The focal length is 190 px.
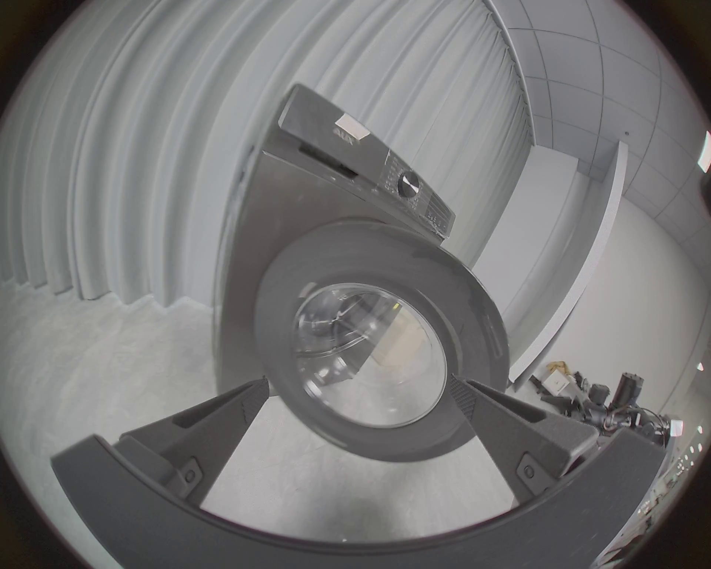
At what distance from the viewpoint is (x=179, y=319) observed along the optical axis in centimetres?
66.3

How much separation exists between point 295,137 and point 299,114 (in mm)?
37

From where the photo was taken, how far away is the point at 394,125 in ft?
2.541

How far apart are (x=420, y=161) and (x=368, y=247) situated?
1.103m

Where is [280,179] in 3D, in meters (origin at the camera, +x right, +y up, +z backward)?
(-0.120, 0.170, -0.275)

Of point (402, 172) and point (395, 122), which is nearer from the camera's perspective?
point (402, 172)

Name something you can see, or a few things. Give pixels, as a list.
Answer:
- door (382,340)

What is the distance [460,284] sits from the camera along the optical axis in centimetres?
21.8

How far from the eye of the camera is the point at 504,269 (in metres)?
2.010

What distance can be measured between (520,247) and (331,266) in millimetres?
2582

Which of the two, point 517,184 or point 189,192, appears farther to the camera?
point 517,184

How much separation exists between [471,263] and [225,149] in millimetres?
2597

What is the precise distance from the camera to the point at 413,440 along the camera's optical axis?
0.287 m

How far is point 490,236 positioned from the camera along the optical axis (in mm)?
2125

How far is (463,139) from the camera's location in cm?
106.3

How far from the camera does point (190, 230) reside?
0.629 m

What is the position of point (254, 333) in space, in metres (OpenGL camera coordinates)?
(-0.223, -0.110, -0.392)

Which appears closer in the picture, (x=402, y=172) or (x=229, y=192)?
(x=402, y=172)
